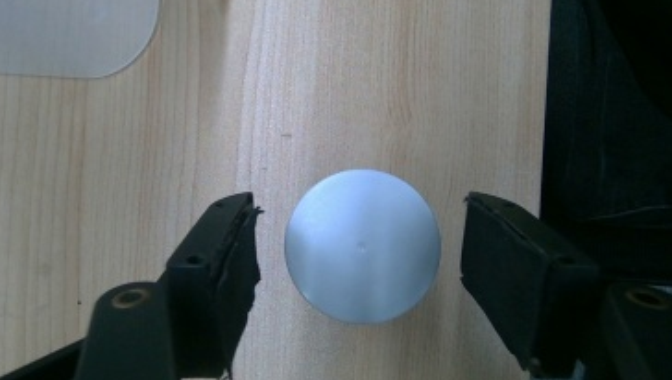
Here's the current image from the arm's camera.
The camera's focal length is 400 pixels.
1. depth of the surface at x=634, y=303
6.6 centimetres.
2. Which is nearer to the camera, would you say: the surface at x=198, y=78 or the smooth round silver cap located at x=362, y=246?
The smooth round silver cap located at x=362, y=246.
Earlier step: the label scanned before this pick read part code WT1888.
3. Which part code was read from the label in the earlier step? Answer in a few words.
Part code WT1888
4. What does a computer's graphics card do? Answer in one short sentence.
It produces the images that are shown on the screen.
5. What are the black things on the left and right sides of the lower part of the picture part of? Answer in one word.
Gripper
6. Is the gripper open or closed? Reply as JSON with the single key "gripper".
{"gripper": "open"}
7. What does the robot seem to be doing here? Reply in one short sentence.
It seems to be lining up to grasp a round silver object.
